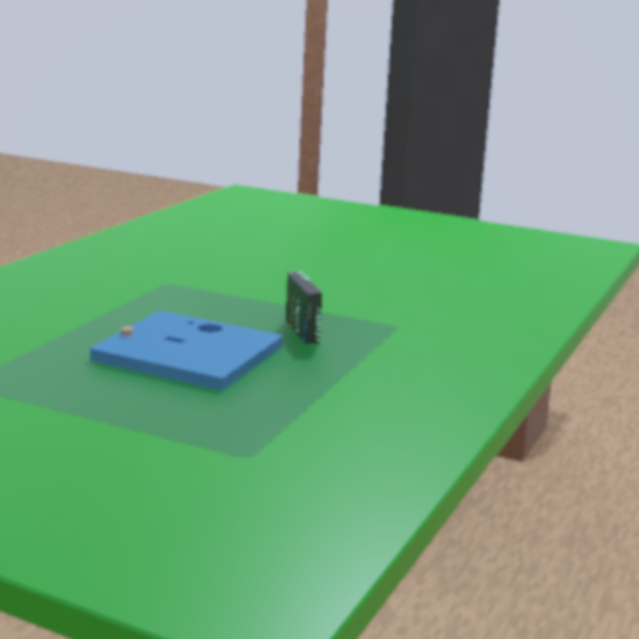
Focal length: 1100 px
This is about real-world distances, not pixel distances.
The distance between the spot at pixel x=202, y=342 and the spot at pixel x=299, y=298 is 131 mm.
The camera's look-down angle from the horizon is 19°.
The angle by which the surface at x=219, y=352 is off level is 0°.
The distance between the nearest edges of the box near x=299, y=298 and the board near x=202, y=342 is 27 mm.
